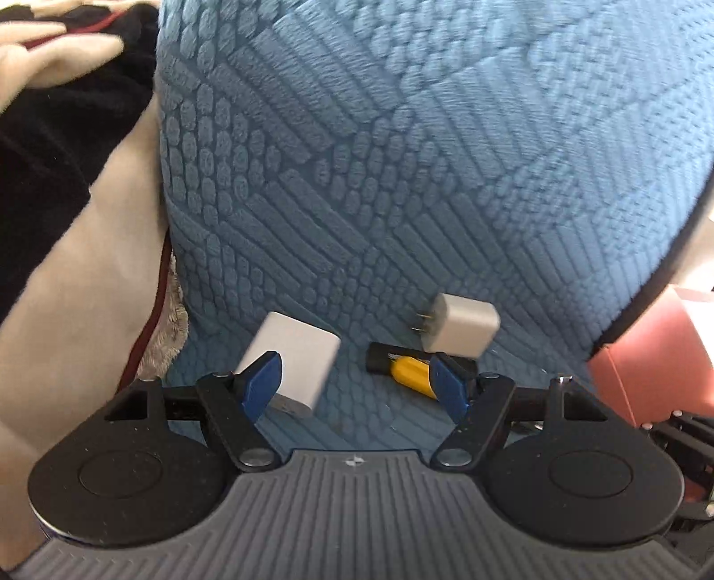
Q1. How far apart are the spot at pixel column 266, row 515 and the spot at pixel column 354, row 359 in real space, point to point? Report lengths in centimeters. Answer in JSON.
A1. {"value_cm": 16.7}

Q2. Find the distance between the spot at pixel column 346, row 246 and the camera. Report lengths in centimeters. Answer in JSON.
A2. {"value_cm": 16.9}

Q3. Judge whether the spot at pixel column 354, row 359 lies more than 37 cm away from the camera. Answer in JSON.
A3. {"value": false}

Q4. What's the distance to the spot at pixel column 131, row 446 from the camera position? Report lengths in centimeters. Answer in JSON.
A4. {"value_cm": 5.4}

